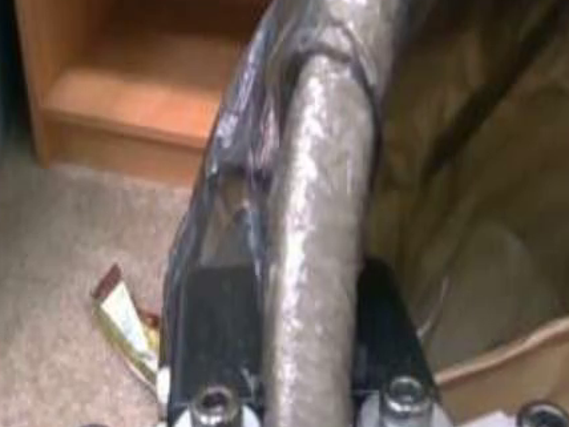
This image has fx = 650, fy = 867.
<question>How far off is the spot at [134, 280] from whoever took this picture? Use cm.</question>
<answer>about 71.7 cm</answer>
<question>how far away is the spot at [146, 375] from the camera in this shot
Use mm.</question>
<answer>about 630 mm</answer>
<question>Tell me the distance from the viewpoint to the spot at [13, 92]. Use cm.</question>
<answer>about 80.7 cm</answer>
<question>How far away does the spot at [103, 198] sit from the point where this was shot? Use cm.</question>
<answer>about 79.8 cm</answer>
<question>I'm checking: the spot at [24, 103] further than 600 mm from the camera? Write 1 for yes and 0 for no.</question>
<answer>1</answer>
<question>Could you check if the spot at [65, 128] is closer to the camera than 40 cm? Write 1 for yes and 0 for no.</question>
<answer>0</answer>
